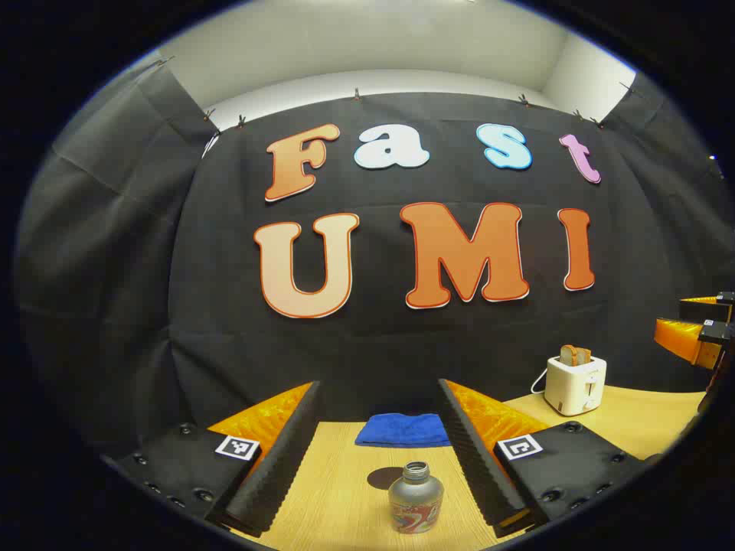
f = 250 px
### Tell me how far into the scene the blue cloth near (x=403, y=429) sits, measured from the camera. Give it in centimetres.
49.0 cm

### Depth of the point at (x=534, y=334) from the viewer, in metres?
0.575 m

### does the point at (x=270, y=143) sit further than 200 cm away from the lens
Nope

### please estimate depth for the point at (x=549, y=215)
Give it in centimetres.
59.9 cm

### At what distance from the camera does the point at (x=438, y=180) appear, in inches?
24.5 in

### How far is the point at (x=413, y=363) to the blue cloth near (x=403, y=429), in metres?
0.205 m

